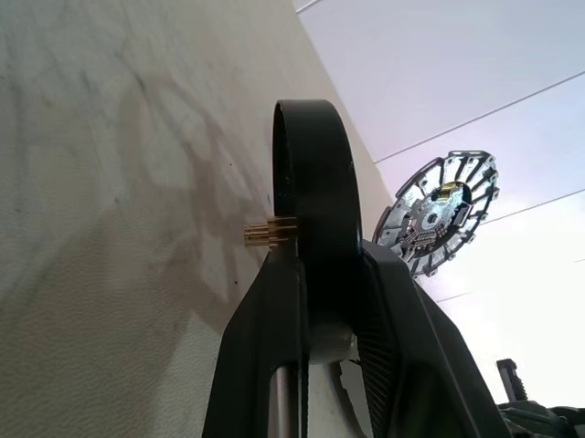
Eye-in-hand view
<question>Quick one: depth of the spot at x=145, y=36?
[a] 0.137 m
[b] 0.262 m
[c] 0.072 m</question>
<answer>a</answer>
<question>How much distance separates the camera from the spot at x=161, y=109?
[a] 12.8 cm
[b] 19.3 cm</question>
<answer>a</answer>
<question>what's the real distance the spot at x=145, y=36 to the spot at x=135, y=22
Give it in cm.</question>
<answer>0.5 cm</answer>
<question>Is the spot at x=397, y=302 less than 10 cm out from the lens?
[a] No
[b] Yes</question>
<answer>b</answer>
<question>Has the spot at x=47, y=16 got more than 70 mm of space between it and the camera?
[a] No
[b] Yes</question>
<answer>b</answer>
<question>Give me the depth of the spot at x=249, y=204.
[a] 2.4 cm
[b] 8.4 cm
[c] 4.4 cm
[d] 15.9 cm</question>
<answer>d</answer>
